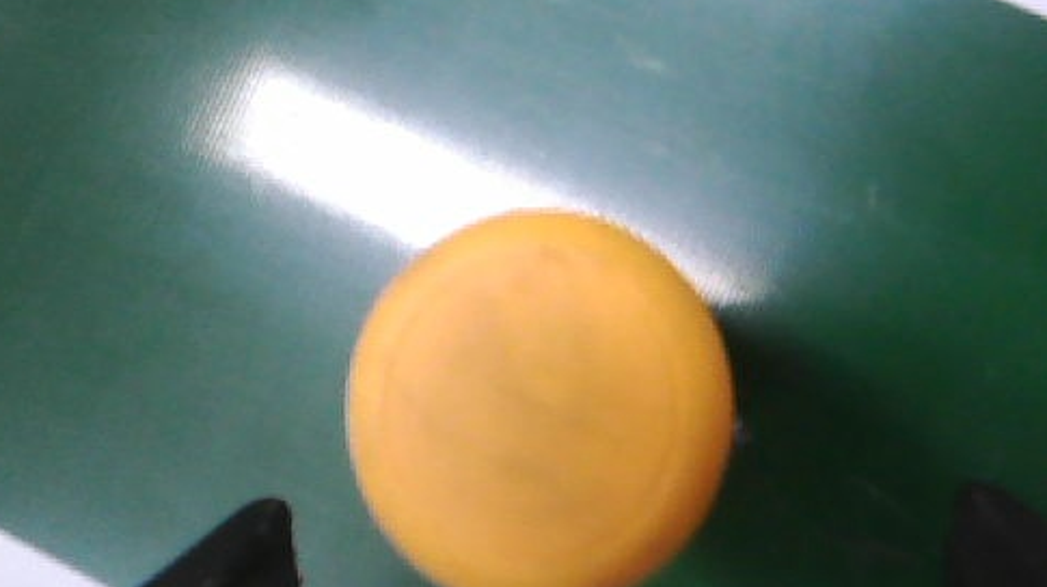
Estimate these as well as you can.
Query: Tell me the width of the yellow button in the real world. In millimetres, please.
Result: 41
